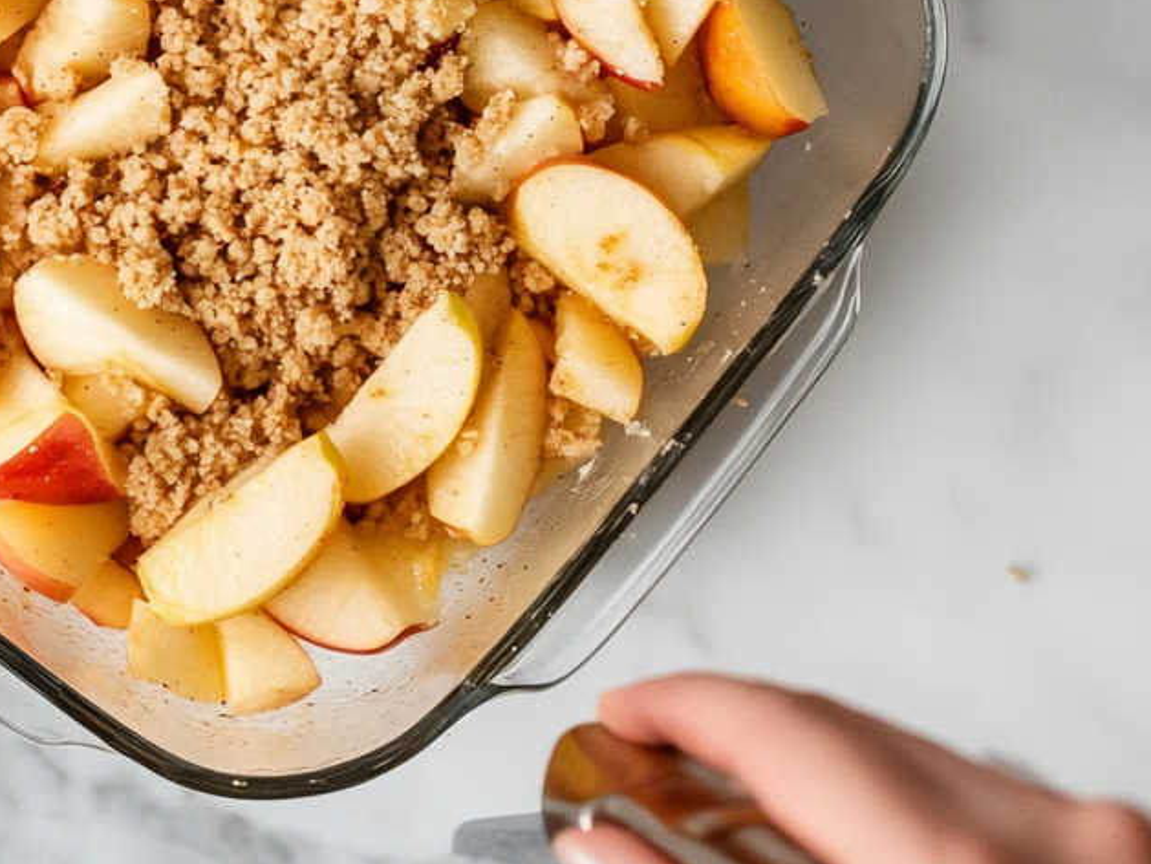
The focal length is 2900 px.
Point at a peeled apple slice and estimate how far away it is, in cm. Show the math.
Pixel: (496, 442)
Edge pixels: (465, 539), (527, 319)
Apparent span = sqrt((527 - 465)^2 + (539 - 319)^2) = 229 px
True span ≈ 4.9 cm
Distance from the camera = focal length * true span / apparent span = 2900 * 4.9 / 229 = 62.1 cm
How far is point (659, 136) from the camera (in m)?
0.65
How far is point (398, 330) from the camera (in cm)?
63.2
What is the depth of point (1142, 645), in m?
0.70
